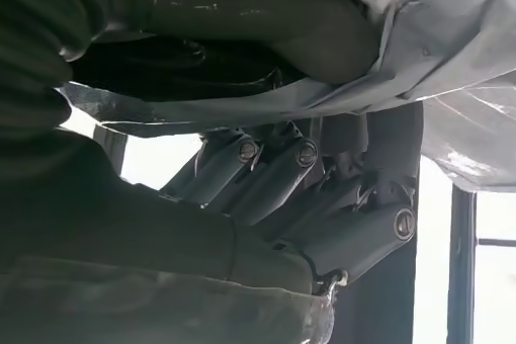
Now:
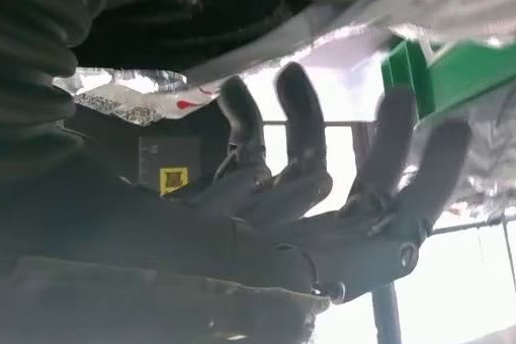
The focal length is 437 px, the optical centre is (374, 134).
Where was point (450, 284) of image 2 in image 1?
out of view
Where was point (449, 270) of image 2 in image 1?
out of view
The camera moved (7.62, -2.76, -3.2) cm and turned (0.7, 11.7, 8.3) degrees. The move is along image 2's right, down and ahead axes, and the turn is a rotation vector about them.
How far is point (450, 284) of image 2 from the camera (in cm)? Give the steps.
In image 1: out of view, so can't triangulate
Depth ~ 281.7 cm
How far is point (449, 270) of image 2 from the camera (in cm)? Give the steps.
In image 1: out of view, so can't triangulate
Depth ~ 282.7 cm
